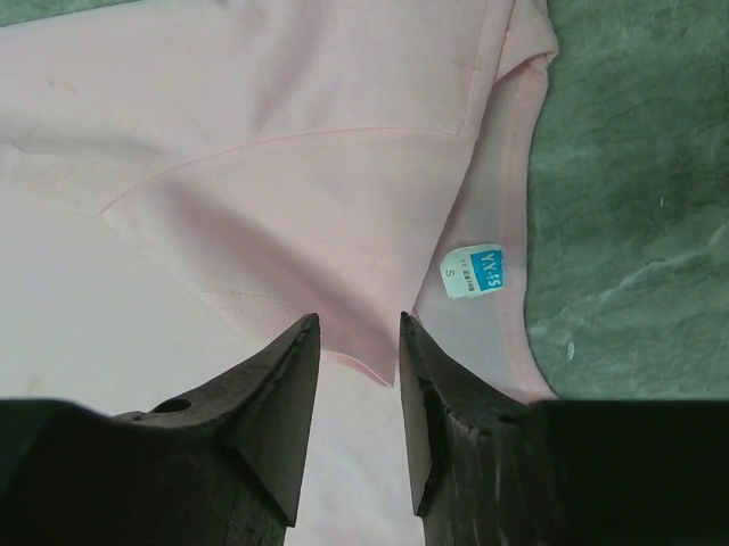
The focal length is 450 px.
[INFO] sideways offset of the fabric located at <285, 165> from fingertips: 3.7 cm to the left.
[INFO] required lateral move for the small blue label located at <486, 262>: Right.
[INFO] tool tip to the small blue label located at <486, 262> along axis: 5.9 cm.
[INFO] approach-axis distance from fingertips to the fabric located at <285, 165>: 9.1 cm.
